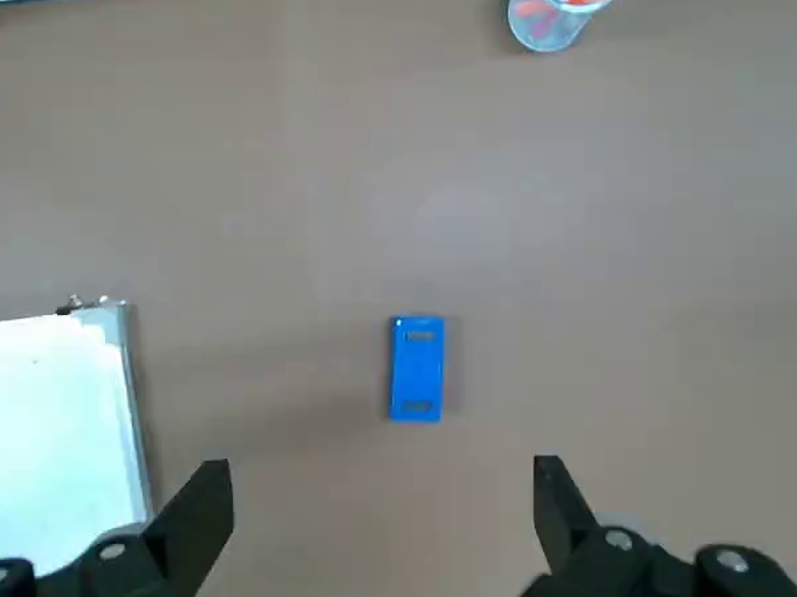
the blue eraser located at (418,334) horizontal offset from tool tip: 0.01 m to the right
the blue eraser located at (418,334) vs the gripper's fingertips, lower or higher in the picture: higher
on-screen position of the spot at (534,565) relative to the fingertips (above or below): below
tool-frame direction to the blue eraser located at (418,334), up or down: down
